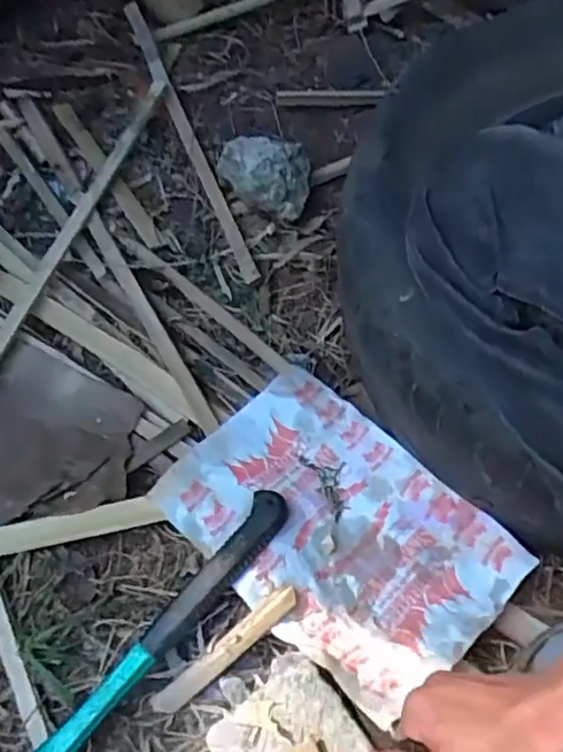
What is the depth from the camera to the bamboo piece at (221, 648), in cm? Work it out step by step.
Opposite edges: (155, 712), (295, 590)
True size across the view: about 16.0 cm
Apparent size = sqrt((295 - 155)^2 + (712 - 590)^2) = 186 px
Focal length: about 650 px
Depth = focal length * true size / apparent size = 650 * 16.0 / 186 = 55.9 cm
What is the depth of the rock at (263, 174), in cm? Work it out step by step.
Opposite edges: (216, 171), (311, 171)
True size across the view: about 11.7 cm
Apparent size = 311 - 216 = 95 px
Depth = focal length * true size / apparent size = 650 * 11.7 / 95 = 80.1 cm
